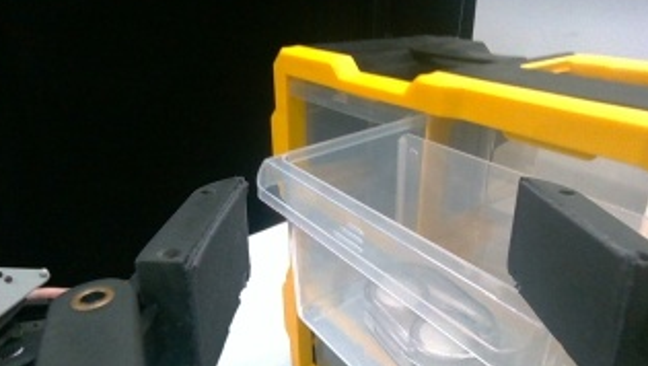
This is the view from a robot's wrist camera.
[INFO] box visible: Yes
